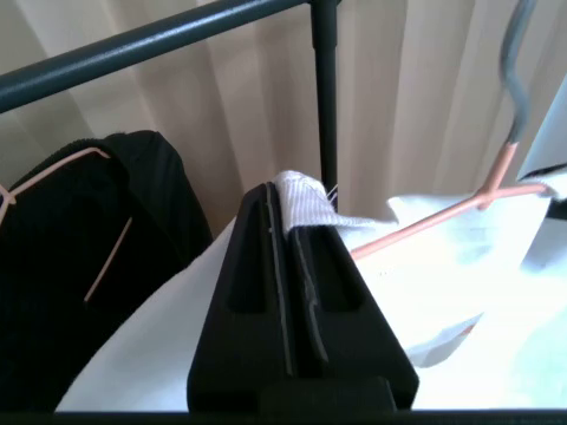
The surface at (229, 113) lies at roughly 70 cm from the camera.
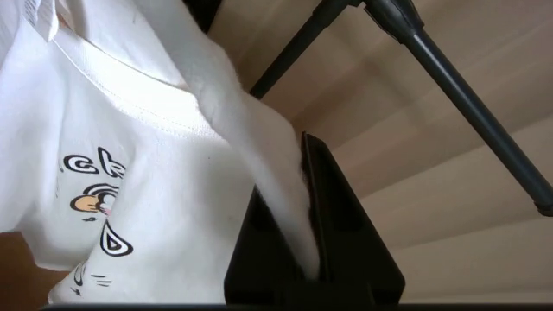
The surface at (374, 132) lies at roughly 61 cm from the camera.
